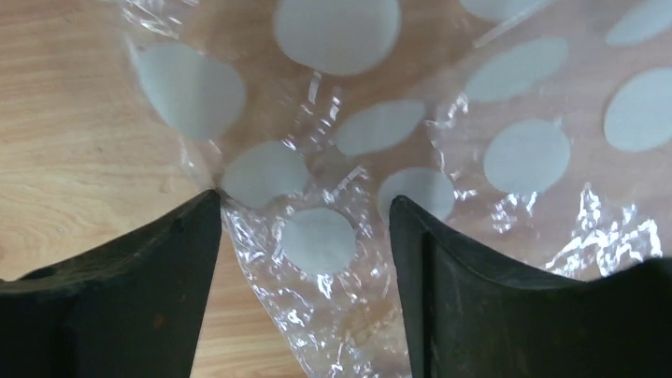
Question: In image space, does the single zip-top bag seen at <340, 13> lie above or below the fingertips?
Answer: above

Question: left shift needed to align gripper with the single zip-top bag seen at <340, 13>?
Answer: no

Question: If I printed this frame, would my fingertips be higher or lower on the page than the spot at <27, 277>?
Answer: higher

